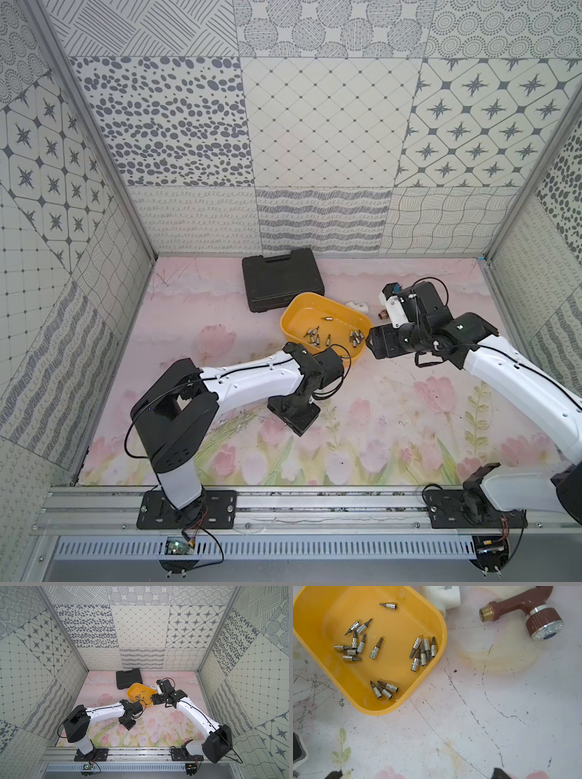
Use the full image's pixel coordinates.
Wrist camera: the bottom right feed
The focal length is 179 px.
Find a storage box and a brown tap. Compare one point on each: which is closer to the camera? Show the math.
Storage box: at (332, 589), depth ≈ 32.2 cm
Brown tap: at (529, 603), depth ≈ 25.2 cm
Depths: 25.2 < 32.2
Closer: brown tap
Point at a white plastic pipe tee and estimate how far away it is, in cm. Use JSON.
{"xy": [437, 595], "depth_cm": 27.1}
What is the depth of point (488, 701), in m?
0.265
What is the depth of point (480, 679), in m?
0.272
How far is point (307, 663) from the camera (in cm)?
34.4
